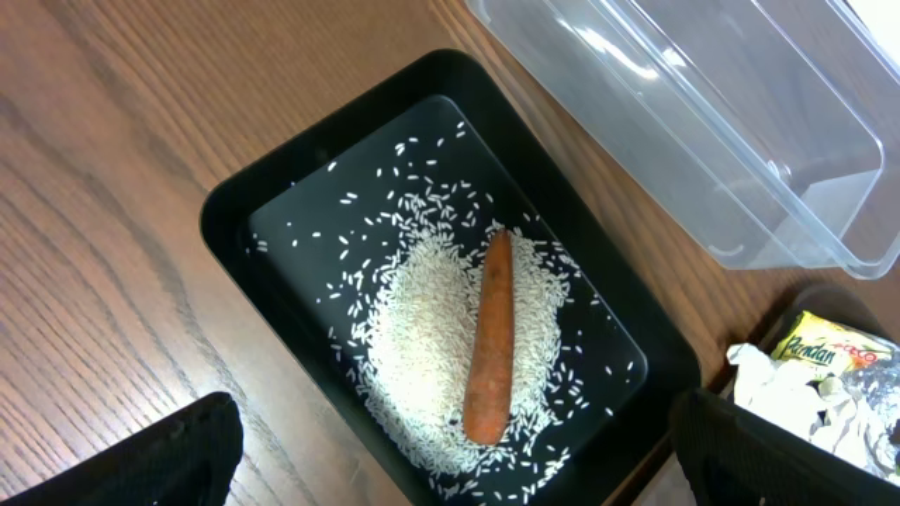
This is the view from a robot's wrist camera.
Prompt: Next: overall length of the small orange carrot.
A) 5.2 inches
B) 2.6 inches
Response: A) 5.2 inches

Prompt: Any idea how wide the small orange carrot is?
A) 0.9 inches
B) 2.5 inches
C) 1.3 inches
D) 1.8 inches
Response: A) 0.9 inches

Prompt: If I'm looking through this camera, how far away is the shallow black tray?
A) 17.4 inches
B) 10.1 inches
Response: B) 10.1 inches

